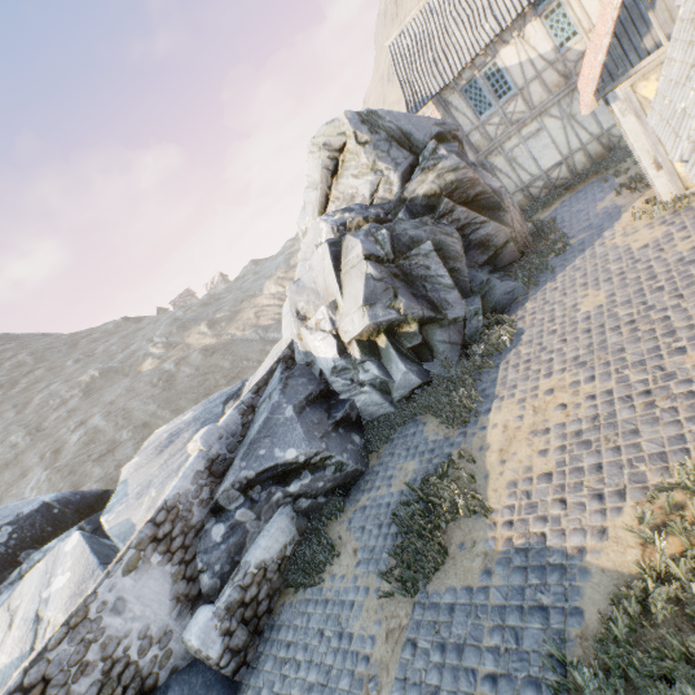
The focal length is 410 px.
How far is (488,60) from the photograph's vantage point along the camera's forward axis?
48.4ft

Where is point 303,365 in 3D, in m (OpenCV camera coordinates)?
(-1.38, 0.58, 12.83)

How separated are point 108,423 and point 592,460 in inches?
1850

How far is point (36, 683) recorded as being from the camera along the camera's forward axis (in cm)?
604

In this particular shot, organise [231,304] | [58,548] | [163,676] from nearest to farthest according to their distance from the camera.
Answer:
1. [163,676]
2. [58,548]
3. [231,304]

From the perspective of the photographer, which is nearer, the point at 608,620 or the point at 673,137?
the point at 608,620

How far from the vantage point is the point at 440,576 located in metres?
6.12

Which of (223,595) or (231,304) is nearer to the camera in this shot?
(223,595)

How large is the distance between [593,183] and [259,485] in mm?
14735

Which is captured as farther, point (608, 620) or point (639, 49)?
point (639, 49)

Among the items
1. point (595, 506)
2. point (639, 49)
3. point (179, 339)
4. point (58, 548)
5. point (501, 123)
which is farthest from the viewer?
point (179, 339)

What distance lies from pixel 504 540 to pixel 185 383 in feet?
148

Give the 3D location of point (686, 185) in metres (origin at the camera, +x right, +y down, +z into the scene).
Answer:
(7.74, -3.68, 9.63)

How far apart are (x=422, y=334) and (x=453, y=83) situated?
34.5 ft

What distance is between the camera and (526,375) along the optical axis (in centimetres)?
857

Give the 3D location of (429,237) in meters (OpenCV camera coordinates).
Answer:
(2.34, -3.16, 12.06)

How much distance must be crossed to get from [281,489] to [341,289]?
565cm

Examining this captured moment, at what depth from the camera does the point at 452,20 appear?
15.5m

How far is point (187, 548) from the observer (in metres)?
8.37

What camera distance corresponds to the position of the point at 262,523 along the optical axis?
9.08m

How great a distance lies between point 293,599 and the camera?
316 inches

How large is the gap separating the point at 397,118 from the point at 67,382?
68858 millimetres

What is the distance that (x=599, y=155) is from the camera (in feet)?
49.9
